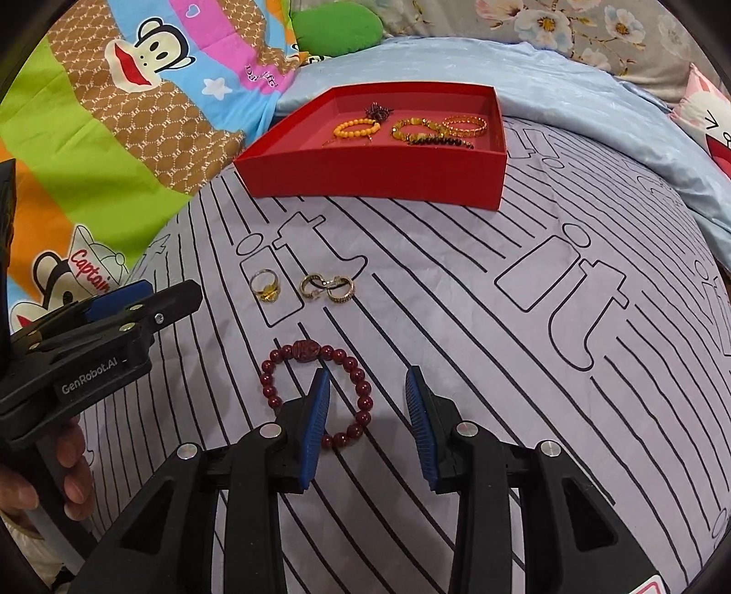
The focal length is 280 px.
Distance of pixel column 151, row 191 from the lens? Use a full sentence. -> The estimated depth of pixel column 151, row 191 from the camera is 30.8 cm.
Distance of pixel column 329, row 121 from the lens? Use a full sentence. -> The estimated depth of pixel column 329, row 121 from the camera is 35.5 cm.
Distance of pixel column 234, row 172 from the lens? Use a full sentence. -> The estimated depth of pixel column 234, row 172 from the camera is 31.5 cm.
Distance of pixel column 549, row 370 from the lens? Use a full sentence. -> The estimated depth of pixel column 549, row 370 from the camera is 12.6 cm.
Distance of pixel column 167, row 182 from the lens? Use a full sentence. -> The estimated depth of pixel column 167, row 182 from the camera is 32.8 cm.
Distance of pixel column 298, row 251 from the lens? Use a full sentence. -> The estimated depth of pixel column 298, row 251 from the camera is 20.6 cm.
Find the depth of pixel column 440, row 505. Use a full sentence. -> From the lens, pixel column 440, row 505 is about 10.4 cm away.
